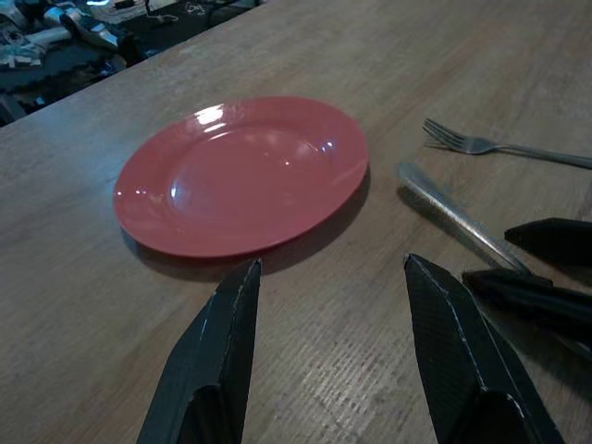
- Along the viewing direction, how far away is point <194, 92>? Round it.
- From the lens, point <194, 92> is about 44 centimetres away.
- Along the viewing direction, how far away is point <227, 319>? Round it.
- From the lens, point <227, 319> is about 8 centimetres away.
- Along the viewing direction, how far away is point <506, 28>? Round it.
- From the lens, point <506, 28> is about 43 centimetres away.
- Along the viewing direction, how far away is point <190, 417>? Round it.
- From the lens, point <190, 417> is about 6 centimetres away.
